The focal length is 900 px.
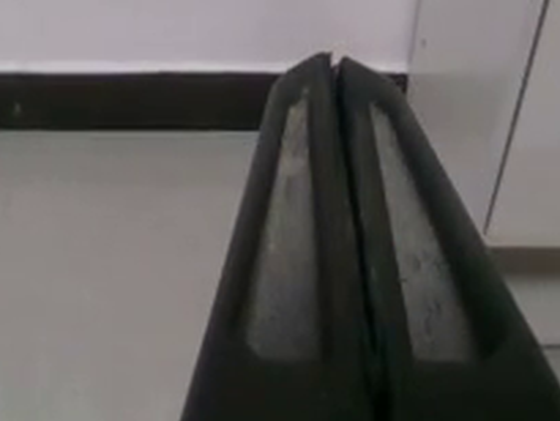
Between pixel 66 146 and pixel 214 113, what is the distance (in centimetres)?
15.6

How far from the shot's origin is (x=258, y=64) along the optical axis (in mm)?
886

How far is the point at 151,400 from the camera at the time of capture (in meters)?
0.751

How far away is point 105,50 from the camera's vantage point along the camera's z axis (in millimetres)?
865

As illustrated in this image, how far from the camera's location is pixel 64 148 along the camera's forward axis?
0.907 m

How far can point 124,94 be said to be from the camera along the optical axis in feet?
2.917

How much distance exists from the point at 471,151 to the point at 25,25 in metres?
0.448

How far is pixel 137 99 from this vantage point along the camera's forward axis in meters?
0.895

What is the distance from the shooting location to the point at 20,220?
853mm

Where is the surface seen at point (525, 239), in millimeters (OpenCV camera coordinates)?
(185, 21, 682)

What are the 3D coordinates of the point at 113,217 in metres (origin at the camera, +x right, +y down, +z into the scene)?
(-0.164, 0.006, 0.861)

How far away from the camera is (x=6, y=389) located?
749 mm

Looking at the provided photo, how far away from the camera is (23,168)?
889 mm

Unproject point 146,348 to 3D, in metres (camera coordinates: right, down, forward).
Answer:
(-0.118, 0.119, 0.781)
